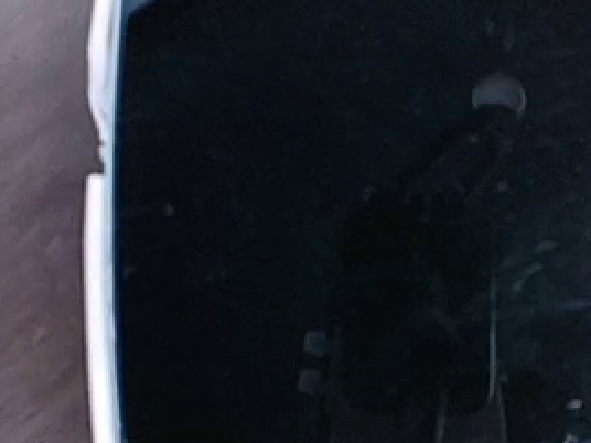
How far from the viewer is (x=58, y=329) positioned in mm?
120

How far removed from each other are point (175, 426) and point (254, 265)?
0.021 meters

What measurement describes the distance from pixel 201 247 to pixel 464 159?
3.2cm

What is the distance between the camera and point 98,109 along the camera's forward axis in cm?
9.1

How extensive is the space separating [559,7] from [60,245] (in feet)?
0.284

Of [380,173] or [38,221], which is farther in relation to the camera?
[38,221]

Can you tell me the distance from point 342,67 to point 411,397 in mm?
39

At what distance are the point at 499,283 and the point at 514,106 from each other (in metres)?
0.021

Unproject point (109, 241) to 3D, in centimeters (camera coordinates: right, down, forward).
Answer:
(-2.3, 0.2, 8.9)

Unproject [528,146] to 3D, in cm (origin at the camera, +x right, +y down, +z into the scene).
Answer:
(2.7, -0.9, 8.2)

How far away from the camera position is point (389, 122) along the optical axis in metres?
0.085

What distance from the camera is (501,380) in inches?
3.15

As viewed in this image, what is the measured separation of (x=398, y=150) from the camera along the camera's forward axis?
85 mm

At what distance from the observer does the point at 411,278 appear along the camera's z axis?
83 mm

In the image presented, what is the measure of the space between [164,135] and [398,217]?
0.030 metres

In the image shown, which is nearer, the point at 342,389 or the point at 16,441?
the point at 342,389

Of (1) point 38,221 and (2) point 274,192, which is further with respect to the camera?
(1) point 38,221

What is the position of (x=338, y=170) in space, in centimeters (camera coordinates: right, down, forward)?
(0.5, -0.6, 8.5)

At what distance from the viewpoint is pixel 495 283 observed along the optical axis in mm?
81

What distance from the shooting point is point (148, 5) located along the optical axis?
9.1cm

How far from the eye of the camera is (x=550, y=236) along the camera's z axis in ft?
0.265
